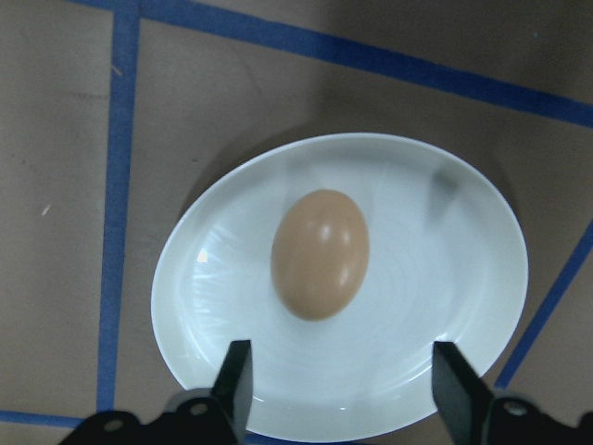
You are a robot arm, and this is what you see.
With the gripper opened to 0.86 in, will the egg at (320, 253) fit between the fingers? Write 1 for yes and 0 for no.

0

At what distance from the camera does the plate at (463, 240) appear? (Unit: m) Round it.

0.22 m

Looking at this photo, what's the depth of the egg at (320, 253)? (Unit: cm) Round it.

21 cm

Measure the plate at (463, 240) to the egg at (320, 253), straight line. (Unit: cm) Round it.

7 cm

